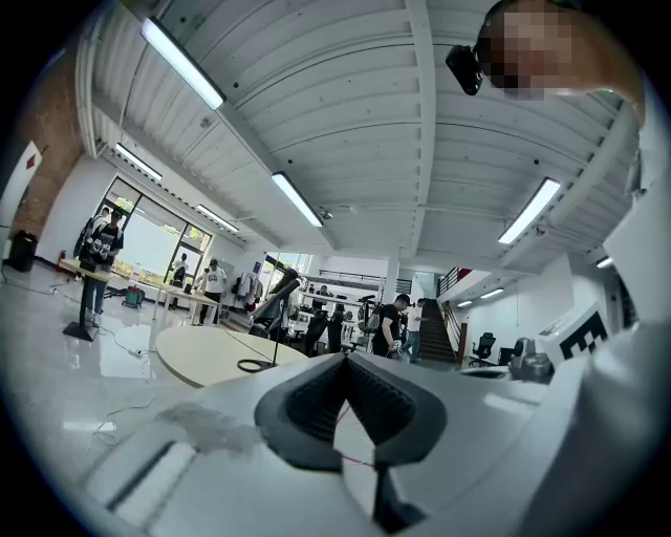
What is the distance between the camera and the lamp located at (275,304) (m)? Roughly is fine.

0.7 meters.

Tell which is farther away: the spot at (331,130) or the spot at (259,168).

Probably the spot at (259,168).

Estimate the camera's range to the spot at (354,151). Measure in m. Roughly is fine.

1.4 meters.

Could you estimate how far the spot at (311,350) is from the camera (m)? Roughly is fine.

About 2.1 meters from the camera.

Depth reading at the spot at (207,339) (m)? Roughly is fine.

0.7 meters.

I'd like to know the distance between the lamp located at (275,304) and the spot at (283,224). Measure in m. Roughly is fine.

The distance is about 2.8 meters.

I'm wondering how far the spot at (207,339) is from the spot at (331,130). Measure in m. Roughly is fine.

About 1.9 meters apart.

